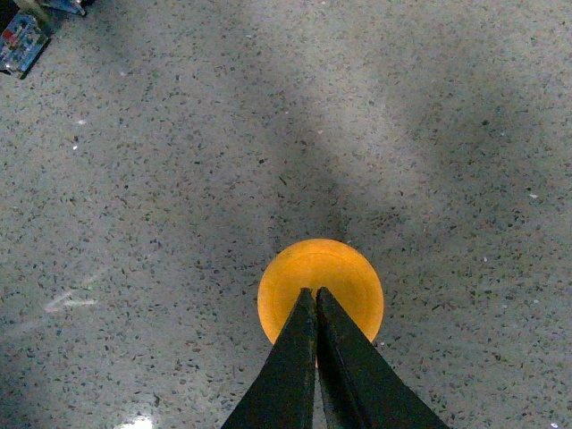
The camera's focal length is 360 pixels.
Operator: I want to know how far the surface at (114, 366) is from the camera.
(A) 8 centimetres
(B) 2 centimetres
(C) 4 centimetres
(D) 17 centimetres
Robot: D
Operator: Tell me the distance from the viewpoint to the surface at (273, 33).
(A) 70 centimetres
(B) 38 centimetres
(C) 21 centimetres
Robot: C
Operator: Is the surface at (557, 58) nearer to the point the photo was taken from than the surface at (346, 359)?
(A) No
(B) Yes
Robot: A
Operator: What depth does the camera see the surface at (345, 157) at?
(A) 19 centimetres
(B) 30 centimetres
Robot: A
Operator: Camera-to-surface at (412, 66) range?
(A) 13 centimetres
(B) 8 centimetres
(C) 5 centimetres
(D) 20 centimetres
Robot: D
Operator: So how far away from us is the surface at (472, 191) in this picture?
(A) 6 centimetres
(B) 31 centimetres
(C) 19 centimetres
(D) 11 centimetres
Robot: C
